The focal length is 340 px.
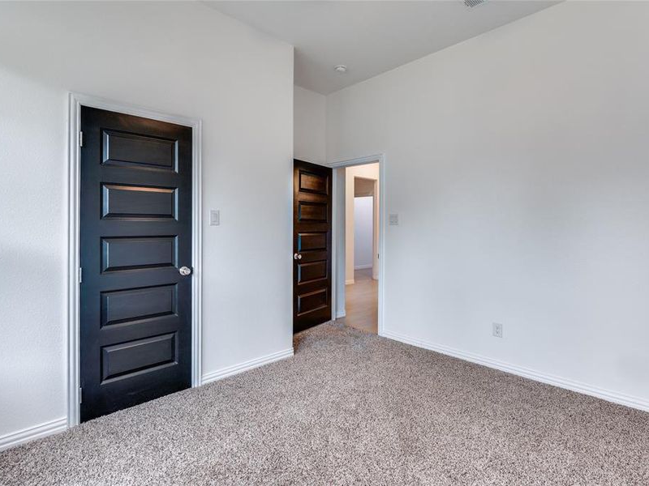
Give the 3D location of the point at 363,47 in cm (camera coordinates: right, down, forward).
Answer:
(37, -190, 327)

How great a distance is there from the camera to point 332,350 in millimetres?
3450

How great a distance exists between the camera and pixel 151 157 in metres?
2.41

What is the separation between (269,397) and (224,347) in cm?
63

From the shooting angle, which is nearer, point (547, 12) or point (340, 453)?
point (340, 453)

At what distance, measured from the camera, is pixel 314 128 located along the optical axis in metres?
4.42

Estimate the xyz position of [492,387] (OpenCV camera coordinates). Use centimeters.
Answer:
(132, 114, 263)

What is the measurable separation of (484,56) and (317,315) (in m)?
3.30

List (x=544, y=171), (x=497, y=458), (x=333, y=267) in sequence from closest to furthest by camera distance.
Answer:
(x=497, y=458)
(x=544, y=171)
(x=333, y=267)

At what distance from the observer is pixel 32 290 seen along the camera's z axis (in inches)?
78.8

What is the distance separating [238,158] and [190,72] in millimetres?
723

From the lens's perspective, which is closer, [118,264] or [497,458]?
[497,458]

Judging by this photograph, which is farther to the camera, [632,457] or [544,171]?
[544,171]

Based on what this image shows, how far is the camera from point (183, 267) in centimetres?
258

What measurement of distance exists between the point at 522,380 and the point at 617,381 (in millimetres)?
621

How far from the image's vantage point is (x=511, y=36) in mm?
2866

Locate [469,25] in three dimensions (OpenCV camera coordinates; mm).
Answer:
(1258, -1892, 2906)

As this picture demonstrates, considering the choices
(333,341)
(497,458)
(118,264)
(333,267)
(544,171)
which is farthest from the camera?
(333,267)

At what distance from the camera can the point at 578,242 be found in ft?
8.41

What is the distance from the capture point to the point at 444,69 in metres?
3.33

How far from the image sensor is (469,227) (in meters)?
3.18

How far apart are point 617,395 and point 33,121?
4.24 meters

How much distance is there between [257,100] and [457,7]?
1801 mm
